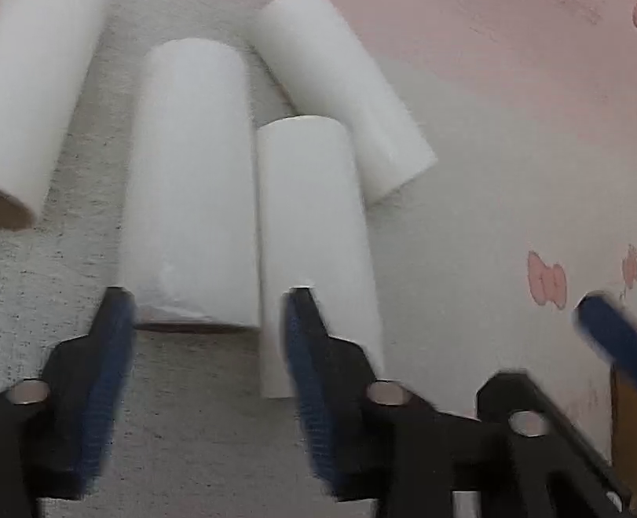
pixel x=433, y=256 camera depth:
25 cm.
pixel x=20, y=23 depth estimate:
12 cm.
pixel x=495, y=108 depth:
35 cm.
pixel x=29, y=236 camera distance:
14 cm.
